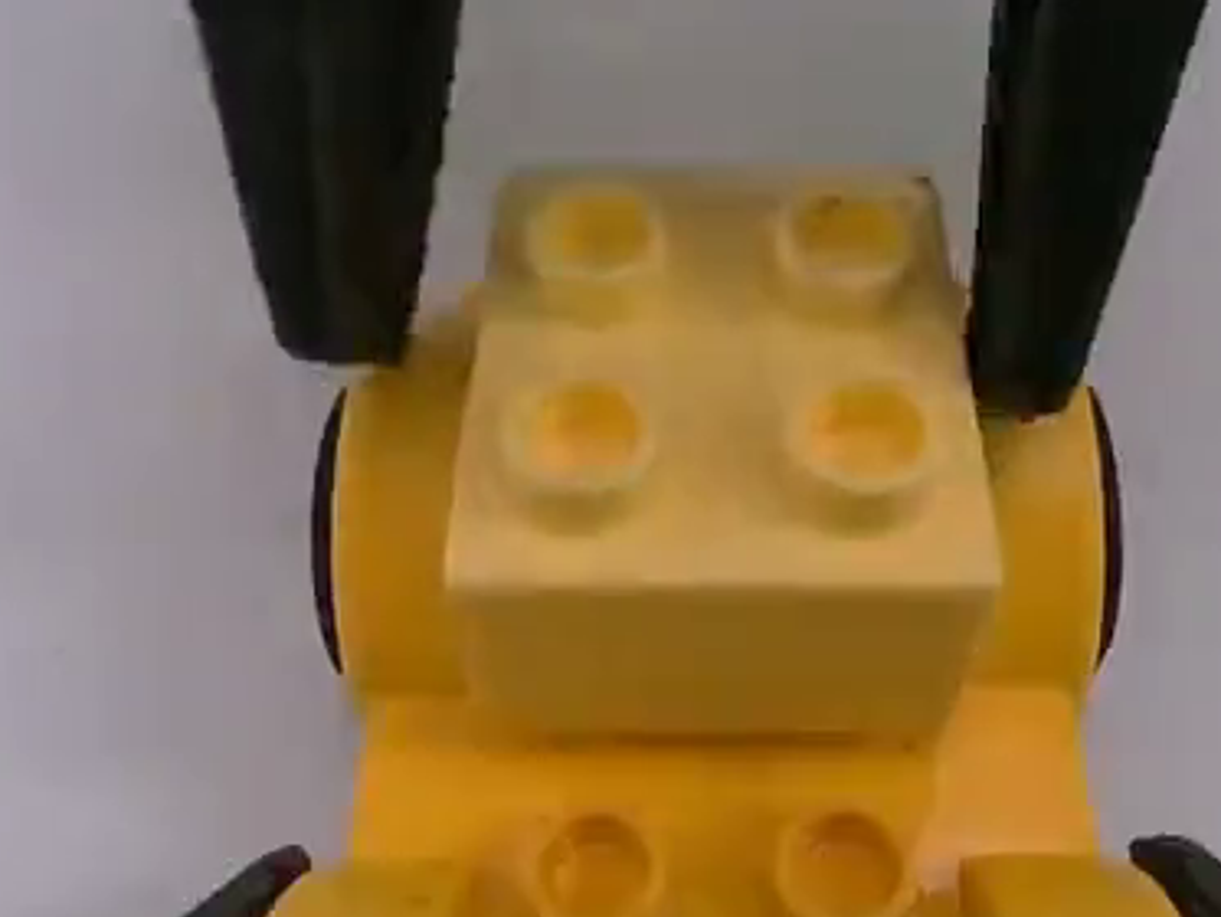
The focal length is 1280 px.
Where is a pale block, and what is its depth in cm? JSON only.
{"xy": [725, 656], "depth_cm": 7.8}
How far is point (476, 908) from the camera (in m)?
0.08
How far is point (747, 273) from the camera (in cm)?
8.6
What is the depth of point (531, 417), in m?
0.08
